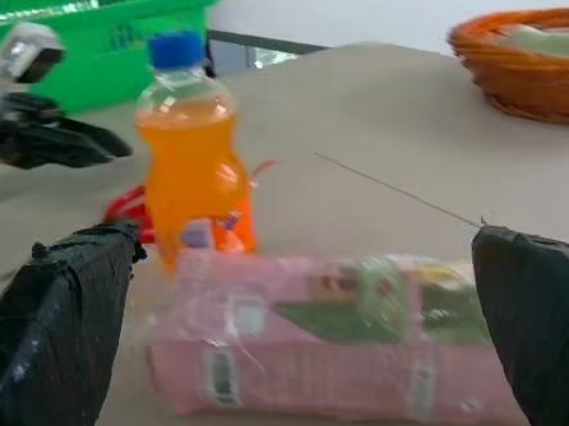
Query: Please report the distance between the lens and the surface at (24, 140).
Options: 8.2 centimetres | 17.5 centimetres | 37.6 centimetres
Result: 37.6 centimetres
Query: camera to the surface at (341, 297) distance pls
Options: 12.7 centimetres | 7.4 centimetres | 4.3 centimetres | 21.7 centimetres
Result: 21.7 centimetres
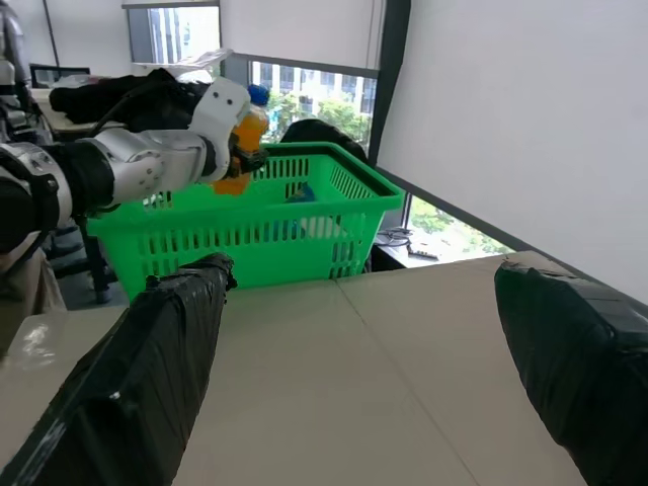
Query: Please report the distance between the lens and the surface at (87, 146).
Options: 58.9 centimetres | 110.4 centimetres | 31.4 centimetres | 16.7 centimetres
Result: 31.4 centimetres
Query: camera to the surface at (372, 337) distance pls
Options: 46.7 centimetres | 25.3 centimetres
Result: 46.7 centimetres
